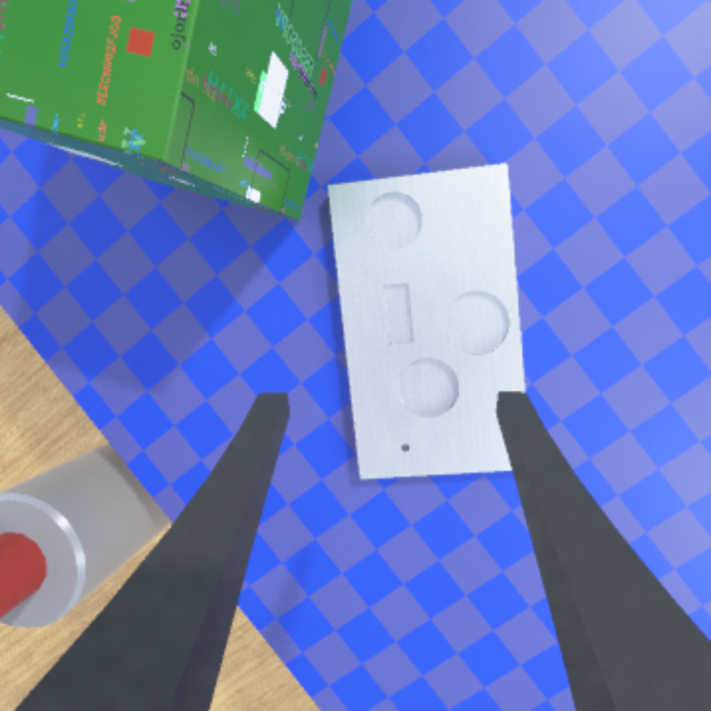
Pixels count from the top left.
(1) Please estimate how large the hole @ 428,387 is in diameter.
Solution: approx. 3 cm
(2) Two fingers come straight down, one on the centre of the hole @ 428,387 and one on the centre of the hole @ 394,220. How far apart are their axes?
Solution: approx. 9 cm
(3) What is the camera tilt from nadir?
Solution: approx. 14 deg
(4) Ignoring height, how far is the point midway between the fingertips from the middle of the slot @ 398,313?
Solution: approx. 2 cm
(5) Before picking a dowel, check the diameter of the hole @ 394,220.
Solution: approx. 3 cm
